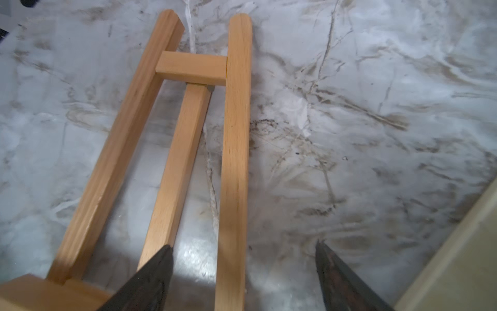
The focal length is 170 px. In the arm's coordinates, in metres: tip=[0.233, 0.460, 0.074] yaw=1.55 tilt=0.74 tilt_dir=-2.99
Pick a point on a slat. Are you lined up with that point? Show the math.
Slat: at (85, 227)
Spot straight below the gripper: (254, 238)
Offset right in the image: about -0.130 m
Offset up in the image: about 0.006 m
Image right, in the arm's axes = (cos(yaw), sin(yaw)) = (cos(1.55), sin(1.55)) = (0.021, 1.000)
Image up, in the arm's axes = (-sin(yaw), cos(yaw)) = (-1.000, 0.021)
Move = offset right * image right + offset up * image up = -0.130 * (0.021, 1.000) + 0.006 * (-1.000, 0.021) = (-0.009, -0.130) m
Goal = tip + move = (0.233, 0.460) + (-0.009, -0.130) = (0.224, 0.330) m
Distance to move = sqrt((-0.009)^2 + (-0.130)^2) = 0.130 m
Lined up (within 0.02 m)? 0.130 >= 0.02, so no
